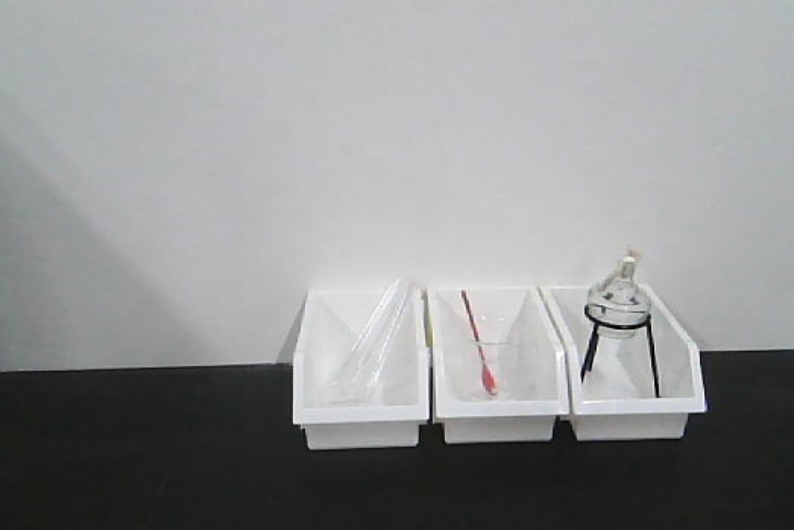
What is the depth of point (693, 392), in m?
0.880
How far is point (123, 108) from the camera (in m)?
0.922
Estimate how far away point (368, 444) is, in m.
0.879
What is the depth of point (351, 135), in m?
0.944
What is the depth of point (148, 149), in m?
0.942
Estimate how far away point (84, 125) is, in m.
0.922
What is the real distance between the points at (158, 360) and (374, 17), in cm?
55.3
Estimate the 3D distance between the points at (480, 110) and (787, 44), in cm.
39.2
